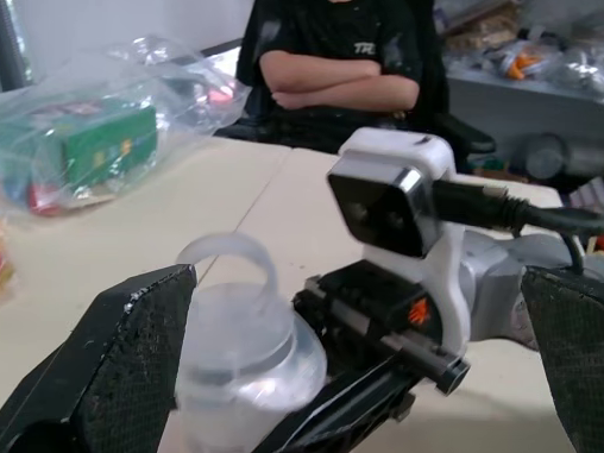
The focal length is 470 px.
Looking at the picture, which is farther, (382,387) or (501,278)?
(501,278)

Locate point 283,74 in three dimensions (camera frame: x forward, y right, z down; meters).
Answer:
(1.096, -0.042, -0.351)

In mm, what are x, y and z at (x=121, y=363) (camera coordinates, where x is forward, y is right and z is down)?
(67, -26, 20)

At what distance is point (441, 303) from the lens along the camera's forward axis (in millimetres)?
204

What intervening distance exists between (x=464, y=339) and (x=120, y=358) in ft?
0.56

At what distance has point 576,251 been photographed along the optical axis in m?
0.20

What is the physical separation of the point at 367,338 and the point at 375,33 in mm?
1073

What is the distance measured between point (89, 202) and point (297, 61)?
708mm

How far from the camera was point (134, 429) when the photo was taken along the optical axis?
7.1cm

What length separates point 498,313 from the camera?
9.09 inches

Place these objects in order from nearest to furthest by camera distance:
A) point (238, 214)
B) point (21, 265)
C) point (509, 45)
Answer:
point (21, 265) < point (238, 214) < point (509, 45)

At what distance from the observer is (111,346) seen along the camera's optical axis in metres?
0.07

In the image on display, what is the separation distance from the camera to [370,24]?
1119mm

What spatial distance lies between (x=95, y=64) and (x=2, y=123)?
156 millimetres

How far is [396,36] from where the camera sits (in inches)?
43.92

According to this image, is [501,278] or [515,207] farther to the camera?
[501,278]

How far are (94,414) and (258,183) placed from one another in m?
0.57

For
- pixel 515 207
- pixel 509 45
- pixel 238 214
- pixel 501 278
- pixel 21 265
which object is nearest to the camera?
pixel 515 207

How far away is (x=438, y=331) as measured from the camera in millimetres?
205

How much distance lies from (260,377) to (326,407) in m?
0.03

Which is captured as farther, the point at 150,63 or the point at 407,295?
the point at 150,63

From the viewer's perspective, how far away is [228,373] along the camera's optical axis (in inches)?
5.32

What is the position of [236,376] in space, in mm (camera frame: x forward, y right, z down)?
(136, -19, 44)
